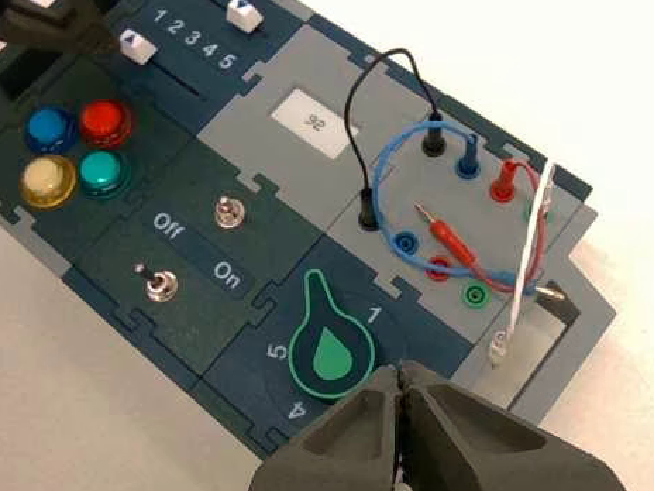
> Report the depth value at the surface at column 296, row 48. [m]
The depth is 0.377 m.
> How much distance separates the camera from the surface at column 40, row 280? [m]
0.442 m.
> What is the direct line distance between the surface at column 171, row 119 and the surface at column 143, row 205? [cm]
~5.7 cm
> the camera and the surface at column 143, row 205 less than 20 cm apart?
Nope
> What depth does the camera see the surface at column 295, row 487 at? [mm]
Roughly 76 mm.
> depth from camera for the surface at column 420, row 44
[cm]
It's about 46.9 cm away.
